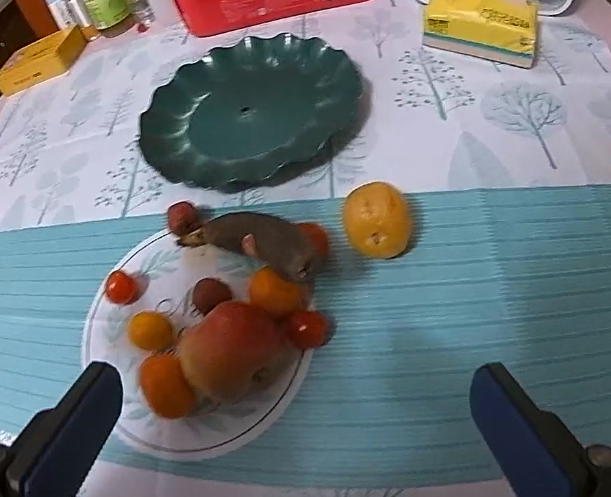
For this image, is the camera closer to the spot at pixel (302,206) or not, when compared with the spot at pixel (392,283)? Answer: No.
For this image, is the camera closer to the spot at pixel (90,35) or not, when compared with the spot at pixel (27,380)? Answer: No.
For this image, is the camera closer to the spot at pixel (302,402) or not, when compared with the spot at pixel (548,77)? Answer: Yes.
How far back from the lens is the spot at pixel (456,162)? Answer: 35.3 centimetres.
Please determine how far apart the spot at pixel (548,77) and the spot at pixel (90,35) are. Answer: 76.4 centimetres.
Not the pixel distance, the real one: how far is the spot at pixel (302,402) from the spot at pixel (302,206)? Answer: 16.4 centimetres.
